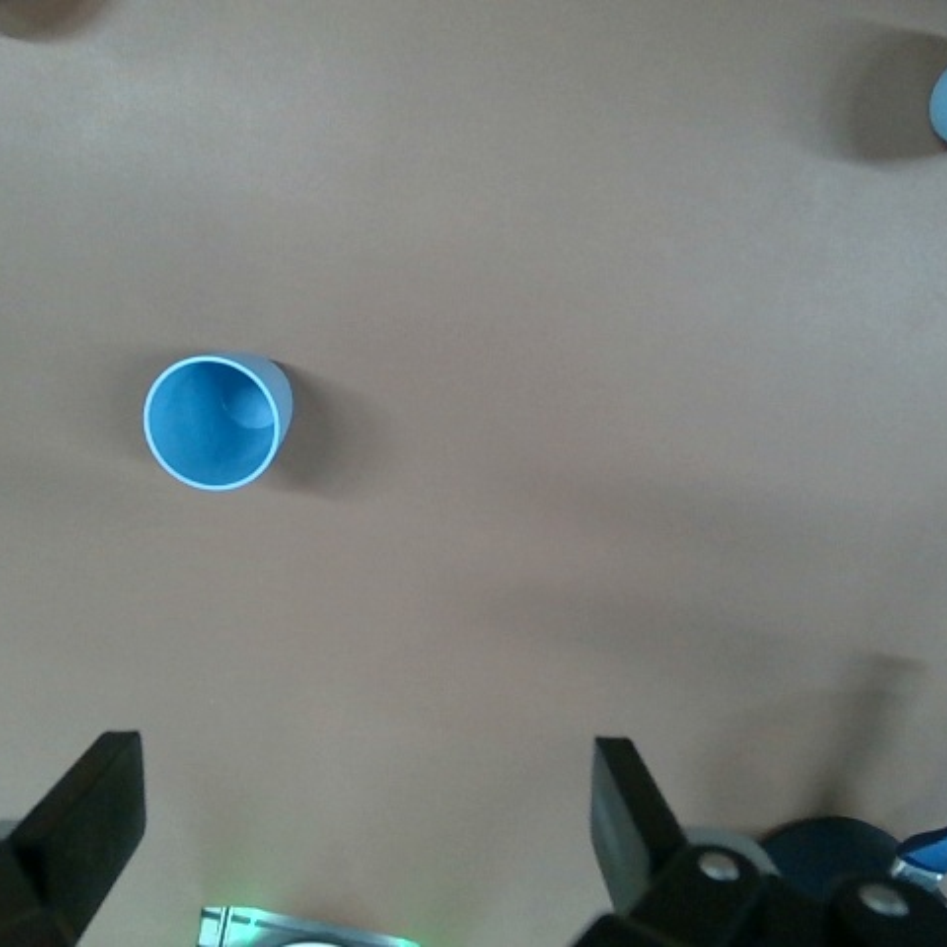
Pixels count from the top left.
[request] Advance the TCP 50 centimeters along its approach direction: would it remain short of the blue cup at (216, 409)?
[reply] no
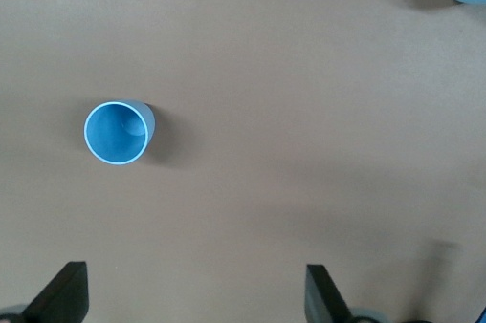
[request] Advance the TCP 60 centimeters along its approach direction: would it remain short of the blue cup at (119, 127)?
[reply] no
